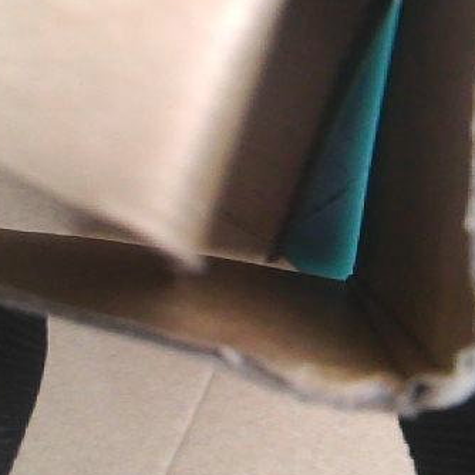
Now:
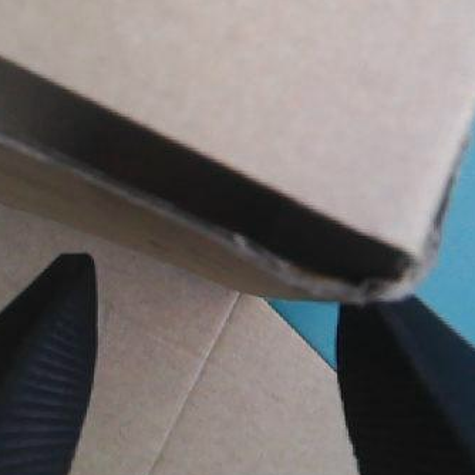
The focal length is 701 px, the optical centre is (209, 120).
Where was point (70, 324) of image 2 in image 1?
on the gripper
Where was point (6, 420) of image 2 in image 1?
on the gripper
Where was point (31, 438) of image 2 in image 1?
on the gripper
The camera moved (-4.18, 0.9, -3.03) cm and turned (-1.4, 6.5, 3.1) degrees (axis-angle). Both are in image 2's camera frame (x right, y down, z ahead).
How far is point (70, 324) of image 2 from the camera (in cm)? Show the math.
In image 1: it moves with the camera, so can't triangulate
Estimated depth: about 10.2 cm
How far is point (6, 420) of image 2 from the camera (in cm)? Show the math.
In image 1: it moves with the camera, so can't triangulate
Estimated depth: about 7.5 cm
